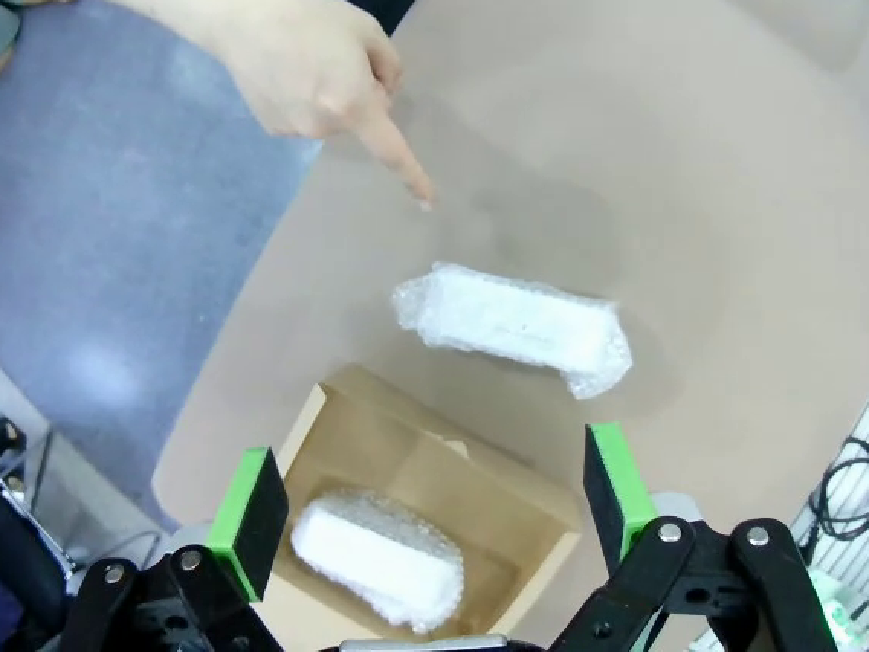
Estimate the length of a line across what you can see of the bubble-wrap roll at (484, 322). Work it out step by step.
Real span ≈ 18.4 cm
Endpoints: (391, 299), (631, 359)
Apparent span = √((631 - 391)² + (359 - 299)²) = 247 px
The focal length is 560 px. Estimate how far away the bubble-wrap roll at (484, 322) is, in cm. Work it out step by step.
Distance = focal length × real span / apparent span = 560 × 18.4 / 247 = 41.7 cm
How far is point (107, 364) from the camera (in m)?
1.602
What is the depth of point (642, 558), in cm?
9.2
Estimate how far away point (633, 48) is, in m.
0.456
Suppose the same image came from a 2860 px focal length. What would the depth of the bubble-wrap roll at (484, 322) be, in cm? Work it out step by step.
Distance = focal length × real span / apparent span = 2860 × 18.4 / 247 = 213.1 cm
